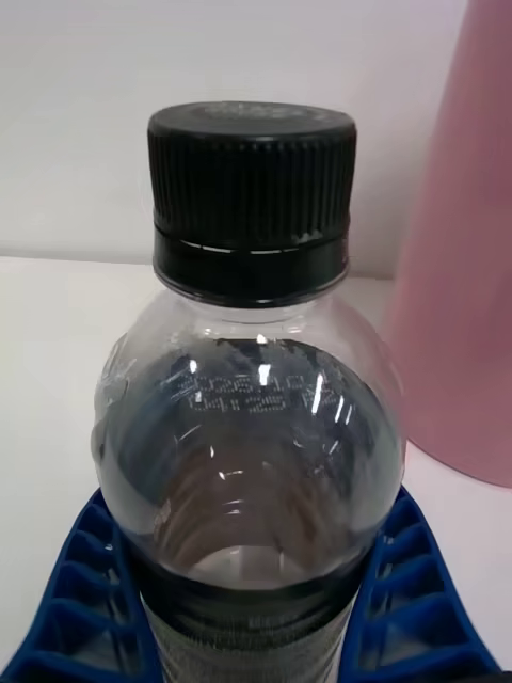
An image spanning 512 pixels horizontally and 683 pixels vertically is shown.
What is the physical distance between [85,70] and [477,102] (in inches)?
11.49

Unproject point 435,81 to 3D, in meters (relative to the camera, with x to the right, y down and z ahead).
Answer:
(0.134, -0.193, 0.306)

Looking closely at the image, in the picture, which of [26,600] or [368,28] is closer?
[26,600]

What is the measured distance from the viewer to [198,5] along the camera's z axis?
290 millimetres

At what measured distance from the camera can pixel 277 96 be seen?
0.32 meters

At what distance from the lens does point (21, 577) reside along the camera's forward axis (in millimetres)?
179

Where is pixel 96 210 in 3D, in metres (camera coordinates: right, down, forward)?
(-0.148, -0.124, 0.390)

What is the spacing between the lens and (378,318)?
36.0 cm

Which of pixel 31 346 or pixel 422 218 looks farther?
pixel 31 346

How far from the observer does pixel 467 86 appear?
0.546 feet

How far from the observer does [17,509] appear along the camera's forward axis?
20.5 centimetres

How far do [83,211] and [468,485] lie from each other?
38.0 centimetres

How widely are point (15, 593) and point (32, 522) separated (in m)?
0.03

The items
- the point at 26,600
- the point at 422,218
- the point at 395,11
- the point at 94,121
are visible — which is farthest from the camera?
the point at 94,121

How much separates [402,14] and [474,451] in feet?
0.95

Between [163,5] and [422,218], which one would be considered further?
[163,5]

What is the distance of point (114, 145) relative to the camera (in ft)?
1.16

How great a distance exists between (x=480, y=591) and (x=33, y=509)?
8.43 inches

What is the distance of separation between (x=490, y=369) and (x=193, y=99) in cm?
28.9

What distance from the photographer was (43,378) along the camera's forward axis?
0.28 meters

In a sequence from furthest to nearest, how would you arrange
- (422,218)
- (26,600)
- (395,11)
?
(395,11)
(422,218)
(26,600)

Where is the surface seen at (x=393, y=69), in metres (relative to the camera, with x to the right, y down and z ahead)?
(0.101, -0.200, 0.303)

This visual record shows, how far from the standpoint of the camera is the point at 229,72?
31.3cm
